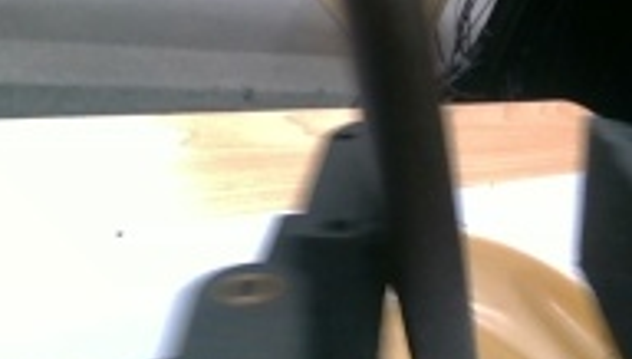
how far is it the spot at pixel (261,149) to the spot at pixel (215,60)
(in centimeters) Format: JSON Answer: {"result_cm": 145.4}
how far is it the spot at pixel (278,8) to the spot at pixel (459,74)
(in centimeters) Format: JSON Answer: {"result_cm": 77.2}
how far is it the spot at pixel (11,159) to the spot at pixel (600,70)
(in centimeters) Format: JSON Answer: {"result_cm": 123.0}
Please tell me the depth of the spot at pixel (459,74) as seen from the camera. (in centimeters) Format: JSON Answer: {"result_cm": 151.4}
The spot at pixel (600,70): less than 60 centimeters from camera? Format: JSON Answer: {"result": false}
